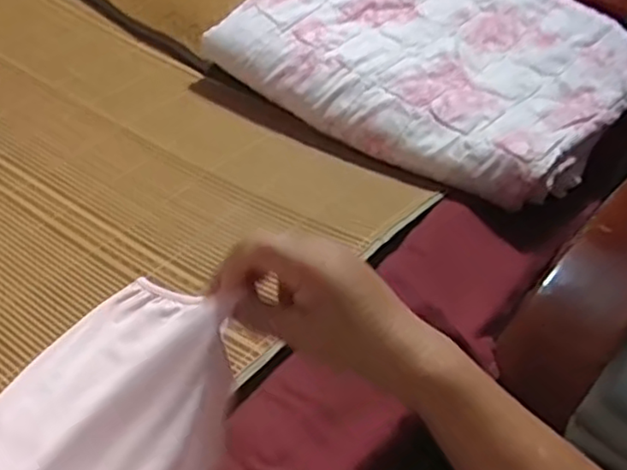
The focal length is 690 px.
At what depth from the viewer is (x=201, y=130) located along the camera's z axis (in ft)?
2.777

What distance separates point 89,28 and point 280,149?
0.383 m

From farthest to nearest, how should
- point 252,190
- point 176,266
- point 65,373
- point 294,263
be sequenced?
point 252,190 → point 176,266 → point 65,373 → point 294,263

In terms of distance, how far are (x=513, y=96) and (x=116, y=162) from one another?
1.477 ft

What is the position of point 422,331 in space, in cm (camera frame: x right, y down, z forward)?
(6.5, 6.1, 43.4)

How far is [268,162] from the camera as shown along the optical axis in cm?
80.3

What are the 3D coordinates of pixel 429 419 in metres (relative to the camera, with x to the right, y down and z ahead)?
(0.070, 0.114, 0.427)

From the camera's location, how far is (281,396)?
22.05 inches

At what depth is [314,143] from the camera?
2.849ft

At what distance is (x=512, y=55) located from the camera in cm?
88.1

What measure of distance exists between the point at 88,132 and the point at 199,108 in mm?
146

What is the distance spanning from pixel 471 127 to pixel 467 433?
439 millimetres

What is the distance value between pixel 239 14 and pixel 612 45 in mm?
441

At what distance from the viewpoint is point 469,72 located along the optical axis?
2.814ft

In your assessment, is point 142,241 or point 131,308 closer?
point 131,308

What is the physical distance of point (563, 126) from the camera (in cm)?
79.2

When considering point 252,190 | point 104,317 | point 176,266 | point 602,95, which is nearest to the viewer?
point 104,317

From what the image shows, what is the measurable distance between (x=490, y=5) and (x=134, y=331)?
642mm

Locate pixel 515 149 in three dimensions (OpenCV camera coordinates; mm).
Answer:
(199, -84, 755)

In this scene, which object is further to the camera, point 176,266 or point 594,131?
point 594,131

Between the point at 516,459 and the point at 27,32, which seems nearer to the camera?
the point at 516,459

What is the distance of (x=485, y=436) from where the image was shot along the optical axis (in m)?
0.417

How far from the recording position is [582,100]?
0.834 m
